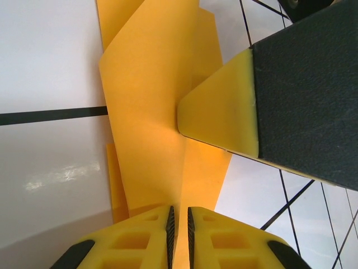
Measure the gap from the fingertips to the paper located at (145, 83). 63 mm.
